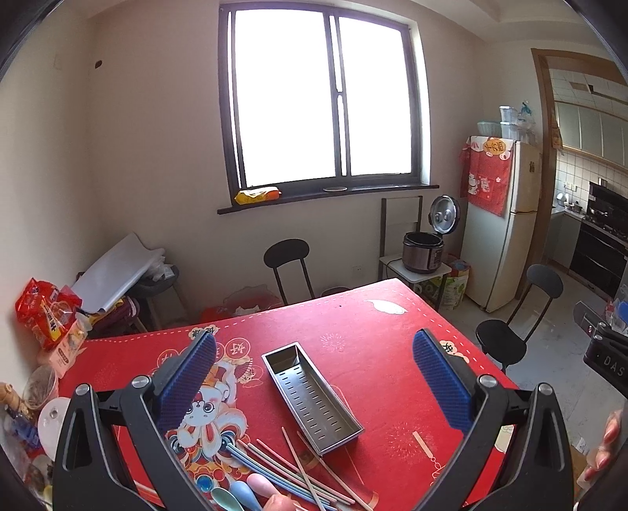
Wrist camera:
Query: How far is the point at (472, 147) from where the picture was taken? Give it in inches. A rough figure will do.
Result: 56 inches
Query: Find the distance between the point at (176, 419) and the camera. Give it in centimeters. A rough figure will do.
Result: 7 centimeters
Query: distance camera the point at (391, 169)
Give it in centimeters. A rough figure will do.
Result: 166 centimeters
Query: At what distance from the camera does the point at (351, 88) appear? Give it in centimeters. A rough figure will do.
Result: 131 centimeters
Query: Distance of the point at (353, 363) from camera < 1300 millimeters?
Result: yes
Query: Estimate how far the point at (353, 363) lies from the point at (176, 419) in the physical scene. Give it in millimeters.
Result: 538 millimeters
